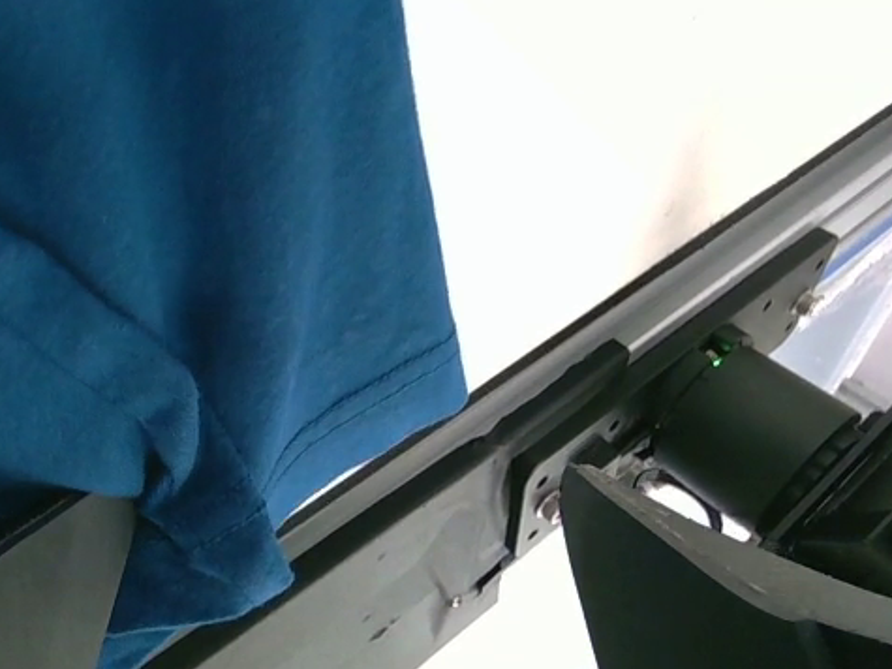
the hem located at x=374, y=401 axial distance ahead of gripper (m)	0.024
